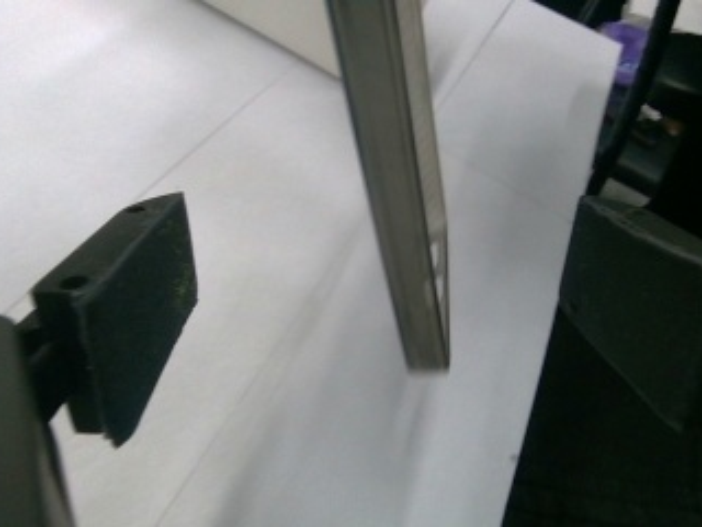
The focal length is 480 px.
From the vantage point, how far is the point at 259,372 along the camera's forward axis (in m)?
0.189

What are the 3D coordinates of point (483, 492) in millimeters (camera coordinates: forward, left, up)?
(186, -52, -90)

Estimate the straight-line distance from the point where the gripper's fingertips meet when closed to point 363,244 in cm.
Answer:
12.9

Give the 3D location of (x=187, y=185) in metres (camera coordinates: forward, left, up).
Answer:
(0.230, 0.079, 0.038)

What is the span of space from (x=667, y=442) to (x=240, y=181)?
23.7cm

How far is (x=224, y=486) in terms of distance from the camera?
0.165 meters

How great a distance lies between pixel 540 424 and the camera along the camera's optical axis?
21.1 cm

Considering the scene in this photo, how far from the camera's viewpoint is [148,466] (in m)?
0.162

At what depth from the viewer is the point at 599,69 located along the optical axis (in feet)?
1.337

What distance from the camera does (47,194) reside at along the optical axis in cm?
20.9

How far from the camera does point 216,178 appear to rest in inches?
9.27

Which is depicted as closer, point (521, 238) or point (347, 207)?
point (347, 207)

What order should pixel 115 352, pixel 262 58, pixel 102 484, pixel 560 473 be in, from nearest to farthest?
pixel 115 352
pixel 102 484
pixel 560 473
pixel 262 58

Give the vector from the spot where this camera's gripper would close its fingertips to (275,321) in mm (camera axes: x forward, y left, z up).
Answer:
(95, 36, -29)

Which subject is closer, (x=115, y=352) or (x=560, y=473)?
(x=115, y=352)

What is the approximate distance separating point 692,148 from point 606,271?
0.312 m

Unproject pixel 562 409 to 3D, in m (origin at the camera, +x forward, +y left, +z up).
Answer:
(0.218, -0.097, -0.067)

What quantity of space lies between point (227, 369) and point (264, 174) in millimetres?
106

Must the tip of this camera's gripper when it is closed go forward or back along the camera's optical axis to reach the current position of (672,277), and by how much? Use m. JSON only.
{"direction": "back", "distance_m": 0.031}

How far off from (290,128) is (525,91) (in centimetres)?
19.3

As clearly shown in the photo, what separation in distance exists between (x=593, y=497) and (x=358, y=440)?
103 mm

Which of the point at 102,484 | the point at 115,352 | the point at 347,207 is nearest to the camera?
the point at 115,352

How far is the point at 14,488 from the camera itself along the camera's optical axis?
4.3 centimetres

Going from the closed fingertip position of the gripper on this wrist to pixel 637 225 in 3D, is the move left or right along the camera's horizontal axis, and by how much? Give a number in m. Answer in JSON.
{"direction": "right", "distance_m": 0.048}

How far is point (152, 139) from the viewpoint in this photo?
0.785ft

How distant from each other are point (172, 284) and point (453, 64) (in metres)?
0.315

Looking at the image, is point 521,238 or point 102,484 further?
point 521,238
